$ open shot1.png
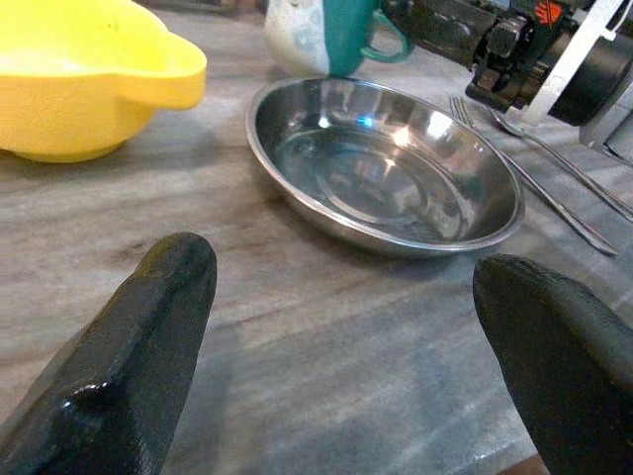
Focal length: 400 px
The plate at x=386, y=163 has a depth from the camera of 262 mm.
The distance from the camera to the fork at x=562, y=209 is 290 mm.
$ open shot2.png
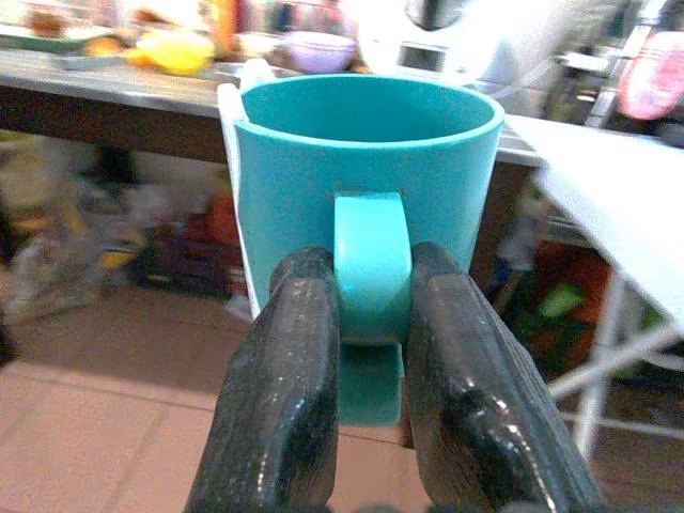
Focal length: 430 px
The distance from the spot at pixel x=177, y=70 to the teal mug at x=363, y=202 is 835 mm.
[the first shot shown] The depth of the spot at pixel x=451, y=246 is 180 mm.
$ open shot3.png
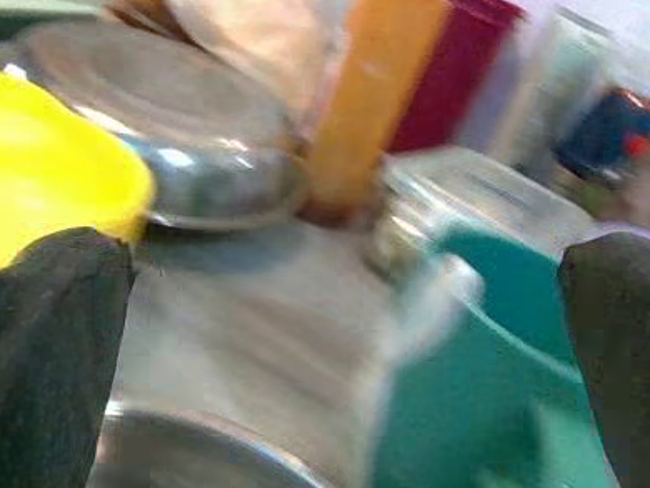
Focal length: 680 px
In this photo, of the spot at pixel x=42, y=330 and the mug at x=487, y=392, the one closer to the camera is the spot at pixel x=42, y=330.
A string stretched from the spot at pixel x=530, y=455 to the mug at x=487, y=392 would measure 19 mm.
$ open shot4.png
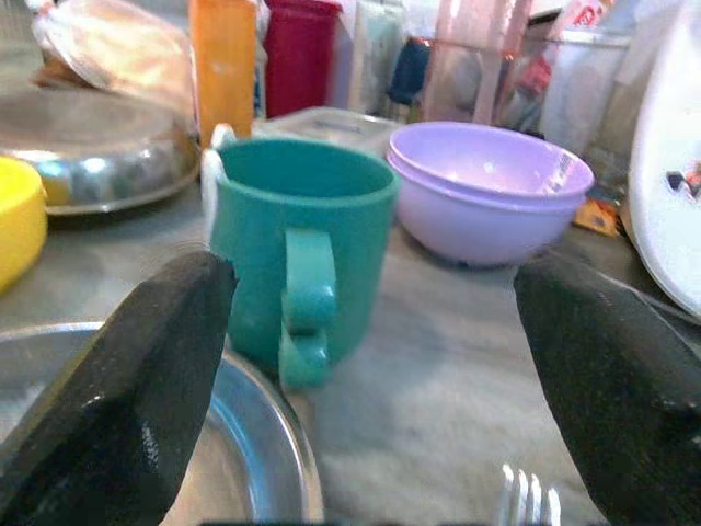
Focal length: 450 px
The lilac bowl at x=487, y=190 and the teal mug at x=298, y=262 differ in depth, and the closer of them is the teal mug.
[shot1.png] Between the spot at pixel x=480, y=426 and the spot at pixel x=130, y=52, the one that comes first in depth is the spot at pixel x=480, y=426.
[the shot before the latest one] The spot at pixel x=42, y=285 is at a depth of 73 mm.
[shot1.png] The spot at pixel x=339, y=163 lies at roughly 249 mm from the camera.
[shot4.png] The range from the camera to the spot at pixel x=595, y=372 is 70 mm.
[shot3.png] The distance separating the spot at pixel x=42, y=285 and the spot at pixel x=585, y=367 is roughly 71 mm.
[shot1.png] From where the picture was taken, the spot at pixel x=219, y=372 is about 145 mm away.
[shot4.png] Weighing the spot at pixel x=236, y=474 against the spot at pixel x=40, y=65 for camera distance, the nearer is the spot at pixel x=236, y=474.
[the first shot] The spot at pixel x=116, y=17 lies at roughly 212 mm from the camera.
